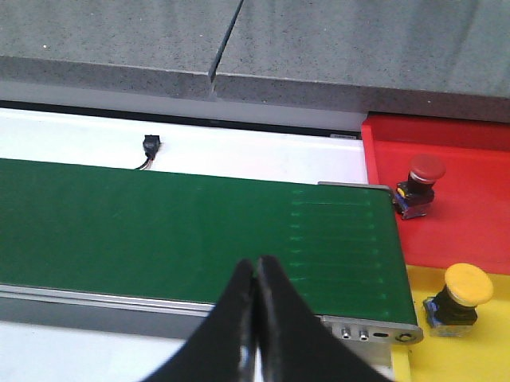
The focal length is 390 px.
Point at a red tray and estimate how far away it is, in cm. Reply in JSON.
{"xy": [464, 228], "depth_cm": 46.7}
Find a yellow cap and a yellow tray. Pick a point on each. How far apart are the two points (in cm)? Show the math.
Yellow cap: pixel (470, 286), depth ≈ 33.0 cm
Yellow tray: pixel (475, 357), depth ≈ 36.3 cm
Offset across the image ≈ 7.7 cm
Depth offset = 36.3 − 33.0 = 3.3 cm
Straight-line distance = √(offset across the image² + depth offset²) = √(7.7² + 3.3²) = 8.4 cm
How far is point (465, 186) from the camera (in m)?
0.518
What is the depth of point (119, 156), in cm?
54.8
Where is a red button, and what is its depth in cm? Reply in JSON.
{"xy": [427, 166], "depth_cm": 43.1}
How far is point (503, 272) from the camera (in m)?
0.391
